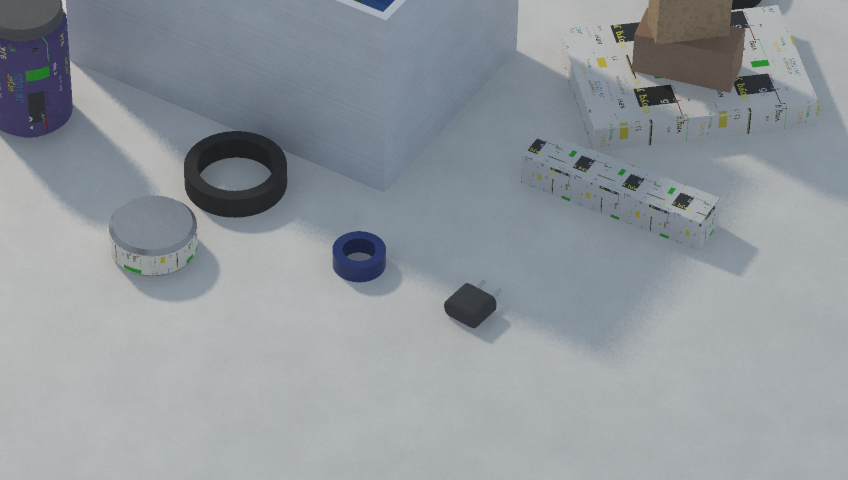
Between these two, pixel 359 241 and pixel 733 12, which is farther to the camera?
pixel 733 12

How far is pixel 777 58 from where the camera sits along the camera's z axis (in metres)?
3.646

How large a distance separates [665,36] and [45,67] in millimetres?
618

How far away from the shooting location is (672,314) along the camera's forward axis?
3411mm

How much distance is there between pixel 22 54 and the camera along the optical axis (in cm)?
350.2

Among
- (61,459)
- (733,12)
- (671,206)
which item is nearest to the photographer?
(61,459)

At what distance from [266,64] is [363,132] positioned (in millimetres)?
118

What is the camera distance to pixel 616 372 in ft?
10.999

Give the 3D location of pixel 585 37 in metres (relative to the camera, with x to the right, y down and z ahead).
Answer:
(0.166, -0.208, 3.666)

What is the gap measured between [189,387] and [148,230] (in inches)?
7.33

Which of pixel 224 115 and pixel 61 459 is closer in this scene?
pixel 61 459

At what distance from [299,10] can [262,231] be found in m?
0.221

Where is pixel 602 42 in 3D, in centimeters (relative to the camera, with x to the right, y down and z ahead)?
(18.3, -20.2, 366.1)

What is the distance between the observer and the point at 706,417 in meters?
3.311

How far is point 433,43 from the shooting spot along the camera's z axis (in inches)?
137.83

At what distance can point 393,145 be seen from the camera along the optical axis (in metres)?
3.508

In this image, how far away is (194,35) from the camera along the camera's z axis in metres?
3.544
